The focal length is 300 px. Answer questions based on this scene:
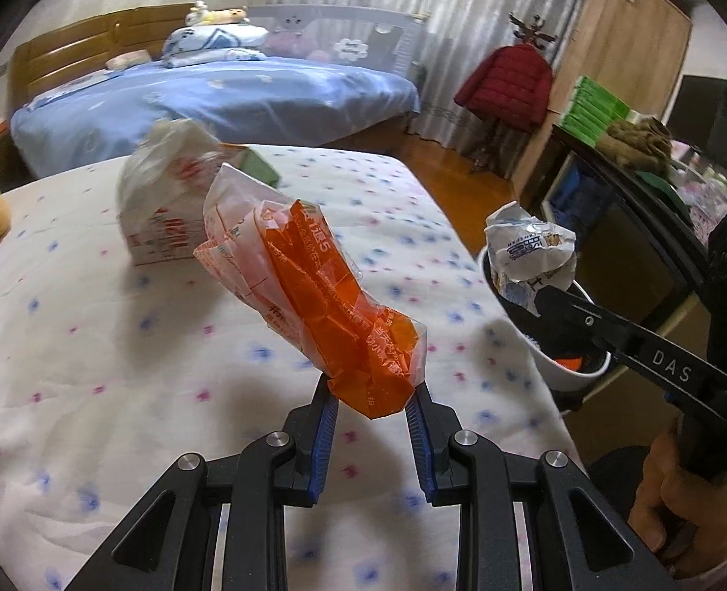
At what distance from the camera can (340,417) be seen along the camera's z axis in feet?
0.552

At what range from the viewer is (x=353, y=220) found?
12.04 inches

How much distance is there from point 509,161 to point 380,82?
4.540ft

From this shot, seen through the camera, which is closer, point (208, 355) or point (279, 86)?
point (208, 355)

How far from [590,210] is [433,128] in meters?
1.972

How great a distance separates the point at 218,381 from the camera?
16.4cm

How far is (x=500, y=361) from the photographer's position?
8.79 inches

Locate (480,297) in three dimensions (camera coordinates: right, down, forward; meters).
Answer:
(0.104, 0.001, 0.269)

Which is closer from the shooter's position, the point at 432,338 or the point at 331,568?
the point at 331,568

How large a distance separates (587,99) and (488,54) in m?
0.999

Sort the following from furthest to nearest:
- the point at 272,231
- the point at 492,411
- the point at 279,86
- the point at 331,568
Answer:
the point at 279,86 → the point at 492,411 → the point at 331,568 → the point at 272,231

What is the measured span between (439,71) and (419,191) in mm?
2260

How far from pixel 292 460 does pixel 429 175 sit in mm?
1841

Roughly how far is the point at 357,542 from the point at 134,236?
238 mm

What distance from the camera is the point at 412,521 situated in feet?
0.439

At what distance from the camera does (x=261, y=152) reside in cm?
38.3

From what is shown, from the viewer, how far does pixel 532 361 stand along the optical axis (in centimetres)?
23.3

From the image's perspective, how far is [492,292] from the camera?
0.285m

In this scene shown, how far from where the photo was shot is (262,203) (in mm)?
92

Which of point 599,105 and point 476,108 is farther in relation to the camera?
point 476,108

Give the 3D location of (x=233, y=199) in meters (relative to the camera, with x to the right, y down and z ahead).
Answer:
(-0.046, -0.034, 0.102)

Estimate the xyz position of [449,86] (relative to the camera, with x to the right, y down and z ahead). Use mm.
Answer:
(641, -1615, 1977)

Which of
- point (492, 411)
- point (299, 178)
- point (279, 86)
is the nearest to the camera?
point (492, 411)
